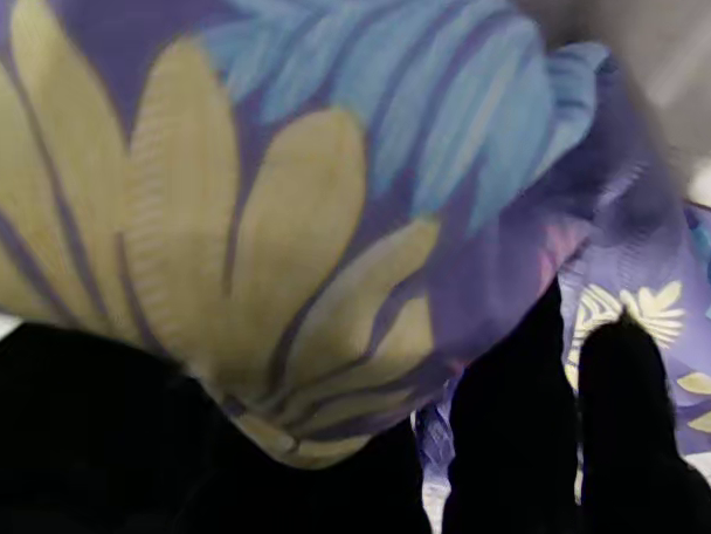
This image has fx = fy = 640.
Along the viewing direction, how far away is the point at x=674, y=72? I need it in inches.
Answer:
4.9 inches
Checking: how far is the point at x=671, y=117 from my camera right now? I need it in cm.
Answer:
13.5 centimetres
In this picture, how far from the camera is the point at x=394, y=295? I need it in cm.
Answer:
9.3 centimetres
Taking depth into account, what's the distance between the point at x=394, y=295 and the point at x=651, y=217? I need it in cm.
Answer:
9.3 centimetres
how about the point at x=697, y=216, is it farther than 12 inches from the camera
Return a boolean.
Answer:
false
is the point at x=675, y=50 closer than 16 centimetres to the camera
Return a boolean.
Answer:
true
